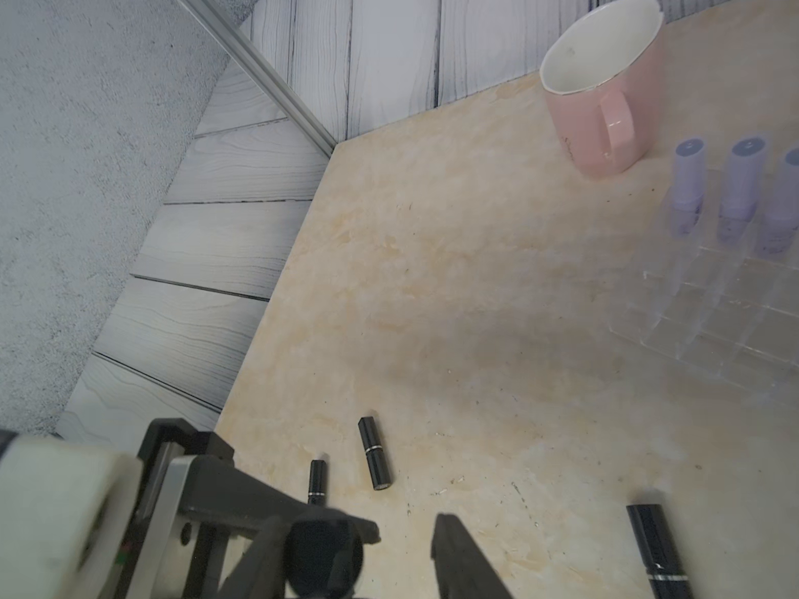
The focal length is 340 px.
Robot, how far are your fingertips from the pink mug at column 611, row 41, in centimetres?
~40cm.
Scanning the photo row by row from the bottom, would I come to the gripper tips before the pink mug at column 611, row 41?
Yes.
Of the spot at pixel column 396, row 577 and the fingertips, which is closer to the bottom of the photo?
The spot at pixel column 396, row 577.
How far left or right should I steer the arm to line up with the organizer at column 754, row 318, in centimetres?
Right: 27cm.
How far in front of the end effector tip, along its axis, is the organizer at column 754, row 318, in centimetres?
~16cm.
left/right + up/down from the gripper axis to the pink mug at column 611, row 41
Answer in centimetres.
Right: 21cm, up: 16cm.
